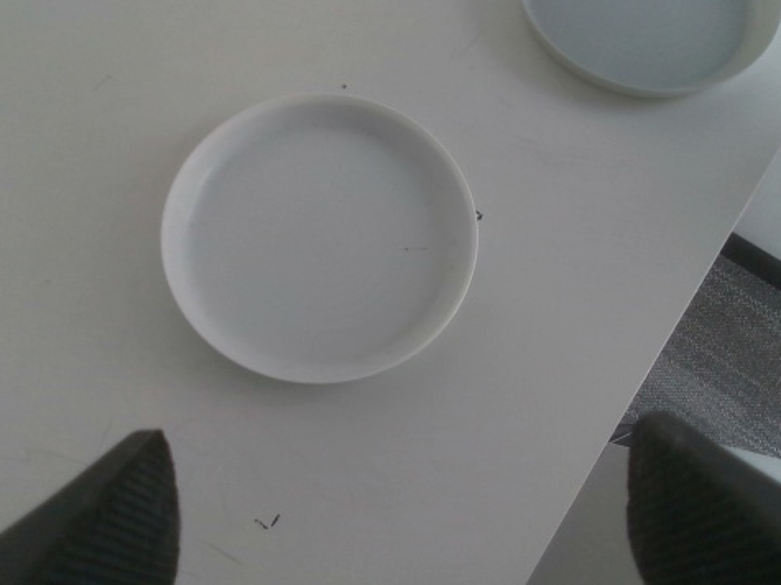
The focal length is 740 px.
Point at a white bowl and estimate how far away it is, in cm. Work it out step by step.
Pixel: (323, 235)
Edges: (161, 239), (477, 239)
Size in the image = 477 - 161 = 316 px
Actual size: about 17.6 cm
Depth = focal length * actual size / size in the image = 740 * 17.6 / 316 = 41.2 cm
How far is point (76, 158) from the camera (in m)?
0.463
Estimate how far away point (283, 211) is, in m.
0.434
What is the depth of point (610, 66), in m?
0.494
